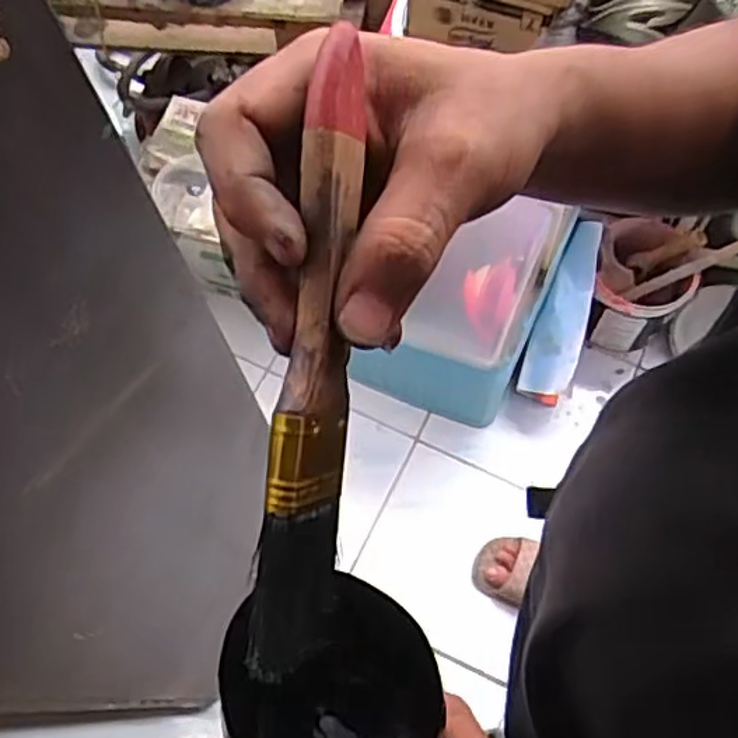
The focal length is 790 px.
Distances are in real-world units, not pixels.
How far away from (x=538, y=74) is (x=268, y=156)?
9.9 cm

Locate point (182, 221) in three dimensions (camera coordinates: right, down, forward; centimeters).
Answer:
(-28.9, -22.8, 123.4)

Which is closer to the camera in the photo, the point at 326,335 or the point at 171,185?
the point at 326,335

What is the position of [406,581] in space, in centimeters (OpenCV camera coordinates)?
(6.0, 33.9, 127.1)

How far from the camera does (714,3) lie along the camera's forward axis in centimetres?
107.3

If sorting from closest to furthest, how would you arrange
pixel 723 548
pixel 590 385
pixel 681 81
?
pixel 723 548 → pixel 681 81 → pixel 590 385

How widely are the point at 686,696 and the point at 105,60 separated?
1631mm

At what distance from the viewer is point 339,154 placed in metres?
0.206

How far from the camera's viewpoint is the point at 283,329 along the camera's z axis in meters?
0.216

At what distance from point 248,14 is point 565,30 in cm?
49.9

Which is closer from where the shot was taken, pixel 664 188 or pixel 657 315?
pixel 664 188

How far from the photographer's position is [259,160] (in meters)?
0.207

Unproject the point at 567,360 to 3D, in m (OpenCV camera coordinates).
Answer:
(0.330, -0.014, 1.314)

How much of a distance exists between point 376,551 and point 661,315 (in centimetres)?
61.2

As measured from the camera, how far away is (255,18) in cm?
127.8

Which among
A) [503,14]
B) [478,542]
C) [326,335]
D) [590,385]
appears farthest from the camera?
[590,385]

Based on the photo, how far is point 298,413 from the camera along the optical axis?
8.17 inches

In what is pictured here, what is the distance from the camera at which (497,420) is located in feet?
4.489

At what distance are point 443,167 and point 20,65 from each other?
0.249m

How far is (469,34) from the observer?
1.251 m

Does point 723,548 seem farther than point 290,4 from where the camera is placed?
No

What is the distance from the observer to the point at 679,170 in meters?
0.346

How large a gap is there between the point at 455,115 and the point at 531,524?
3.825 ft
